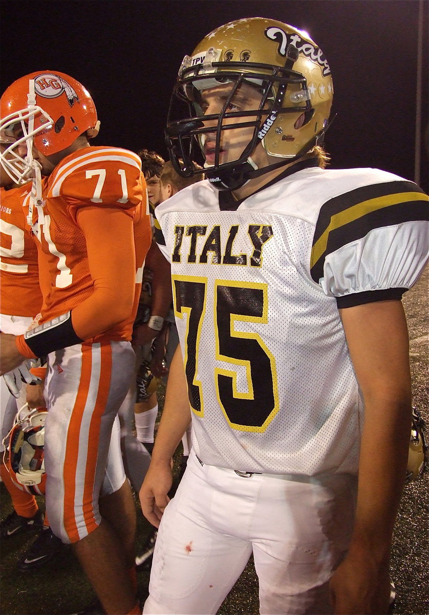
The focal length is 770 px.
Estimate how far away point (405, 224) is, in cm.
125.8
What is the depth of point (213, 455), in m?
1.434
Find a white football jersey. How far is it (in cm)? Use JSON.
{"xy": [285, 310], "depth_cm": 133.2}
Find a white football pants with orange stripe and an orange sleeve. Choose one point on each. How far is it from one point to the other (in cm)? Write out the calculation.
White football pants with orange stripe: pixel (83, 431), depth ~ 185.4 cm
Orange sleeve: pixel (106, 270), depth ~ 175.9 cm
Gap across the image ~ 39.1 cm
Depth gap = 185.4 - 175.9 = 9.5 cm
Distance = sqrt(gap across the image**2 + depth gap**2) = sqrt(39.1**2 + 9.5**2) = 40.2 cm
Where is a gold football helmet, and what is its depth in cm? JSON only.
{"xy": [278, 89], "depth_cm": 141.6}
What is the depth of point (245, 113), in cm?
139.5
